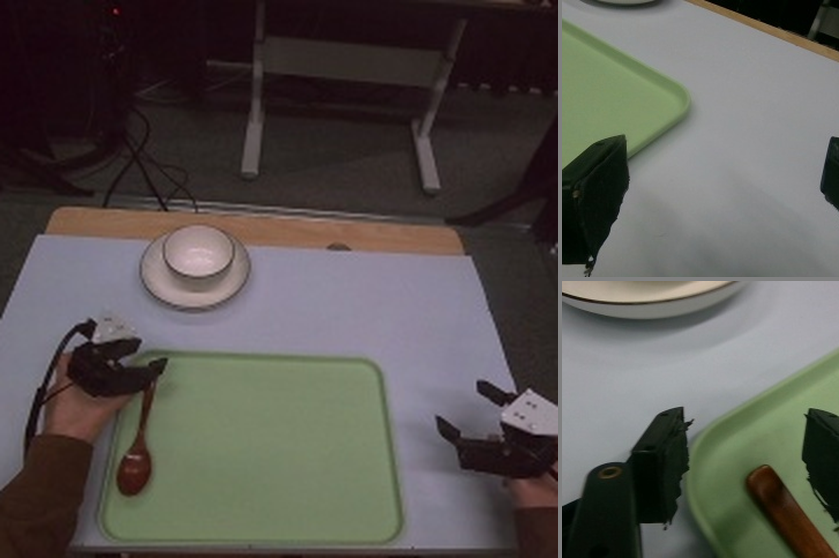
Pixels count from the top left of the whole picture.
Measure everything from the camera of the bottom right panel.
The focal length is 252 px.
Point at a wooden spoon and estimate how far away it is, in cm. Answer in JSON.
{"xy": [787, 511], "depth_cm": 11.3}
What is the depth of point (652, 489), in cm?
7.3
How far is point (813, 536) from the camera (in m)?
0.11
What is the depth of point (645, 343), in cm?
17.0
